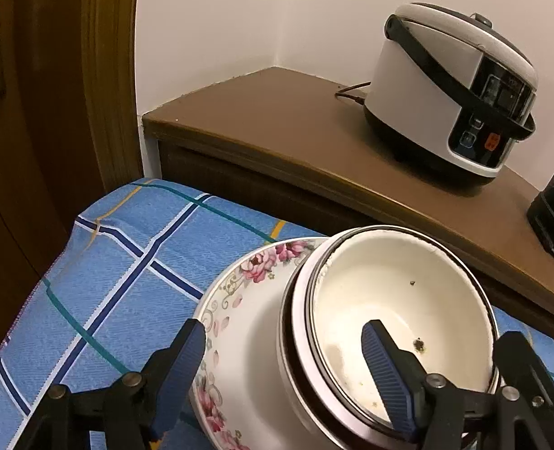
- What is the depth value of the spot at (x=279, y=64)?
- 57 centimetres
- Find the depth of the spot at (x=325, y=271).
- 12 centimetres
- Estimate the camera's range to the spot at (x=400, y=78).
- 25 centimetres
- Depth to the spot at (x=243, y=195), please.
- 31 centimetres
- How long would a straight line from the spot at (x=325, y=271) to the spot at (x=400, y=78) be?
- 25 centimetres
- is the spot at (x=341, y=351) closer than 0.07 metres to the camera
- no
